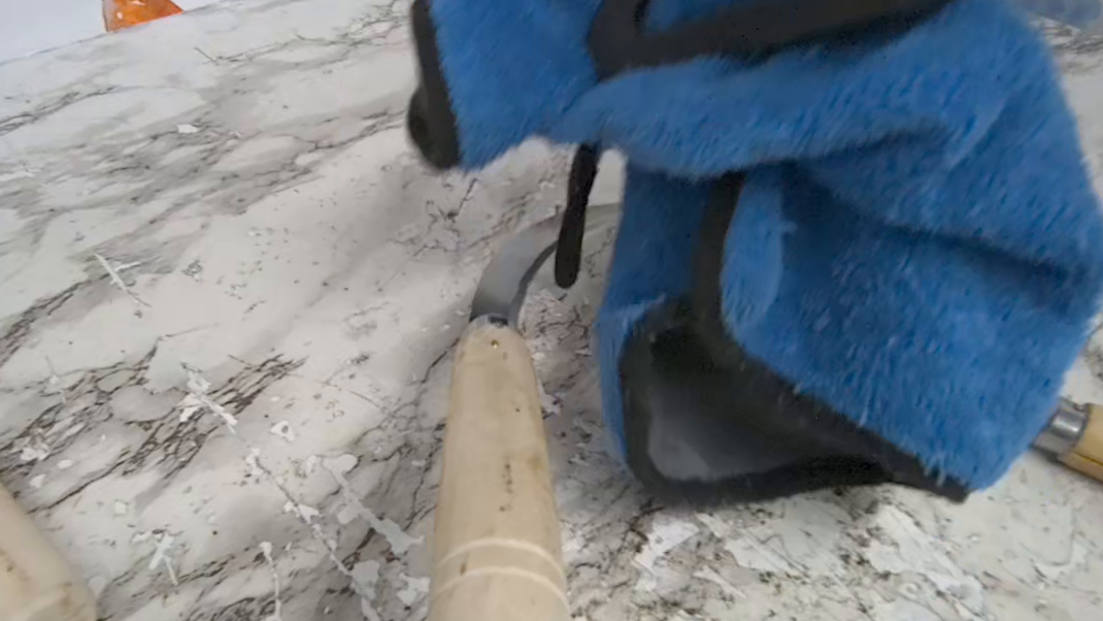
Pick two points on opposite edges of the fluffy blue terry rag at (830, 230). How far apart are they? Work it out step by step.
True size ≈ 16.9 cm
Edges: (417, 5), (1072, 362)
Size in pixels = √((1072 − 417)² + (362 − 5)²) = 746 px
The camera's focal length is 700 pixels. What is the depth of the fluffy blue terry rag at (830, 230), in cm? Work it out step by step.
Distance = focal length × true size / size in pixels = 700 × 16.9 / 746 = 15.9 cm
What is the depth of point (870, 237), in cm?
15.5
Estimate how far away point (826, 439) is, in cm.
17.0
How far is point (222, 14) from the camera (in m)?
0.468
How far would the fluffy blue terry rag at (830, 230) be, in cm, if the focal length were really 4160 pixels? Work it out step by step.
Distance = focal length × true size / size in pixels = 4160 × 16.9 / 746 = 94.2 cm
